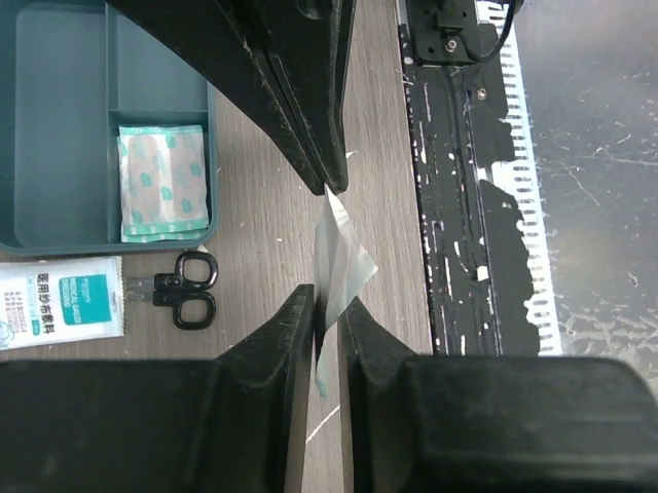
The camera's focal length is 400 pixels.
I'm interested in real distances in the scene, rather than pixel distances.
distance from the point at (266, 58) to the point at (625, 75): 503mm
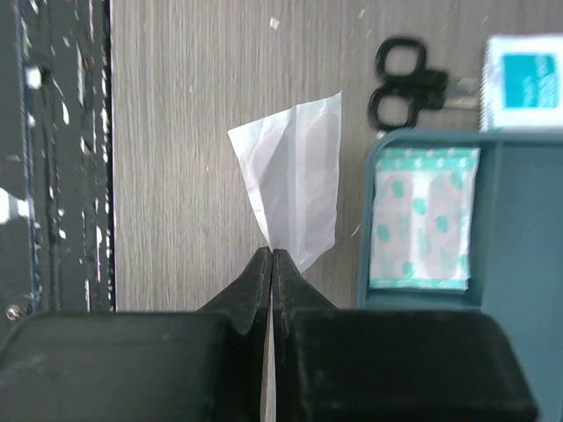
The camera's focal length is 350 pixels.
distance from the point at (18, 270) to the point at (396, 138): 289mm
